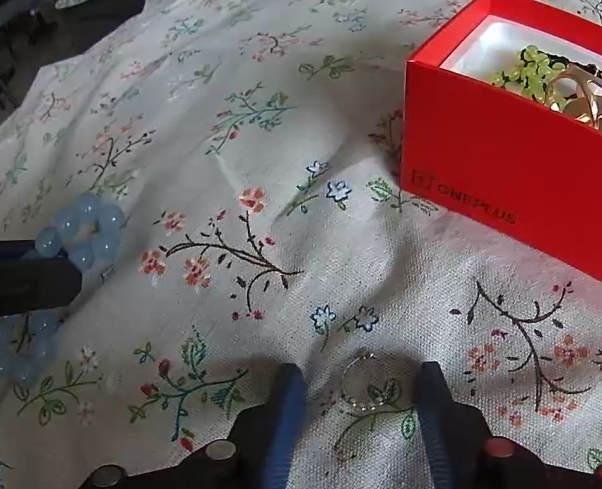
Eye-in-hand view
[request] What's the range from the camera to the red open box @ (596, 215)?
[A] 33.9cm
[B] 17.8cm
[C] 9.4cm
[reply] [C] 9.4cm
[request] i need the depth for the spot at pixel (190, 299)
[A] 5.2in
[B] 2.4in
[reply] [A] 5.2in
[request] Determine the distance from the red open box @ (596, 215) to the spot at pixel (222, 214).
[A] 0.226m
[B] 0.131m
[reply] [B] 0.131m
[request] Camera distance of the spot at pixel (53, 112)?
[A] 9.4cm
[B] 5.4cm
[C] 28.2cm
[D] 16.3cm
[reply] [C] 28.2cm
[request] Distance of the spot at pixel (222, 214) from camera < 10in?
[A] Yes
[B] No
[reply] [A] Yes
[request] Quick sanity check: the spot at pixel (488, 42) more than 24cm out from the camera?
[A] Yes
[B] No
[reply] [B] No
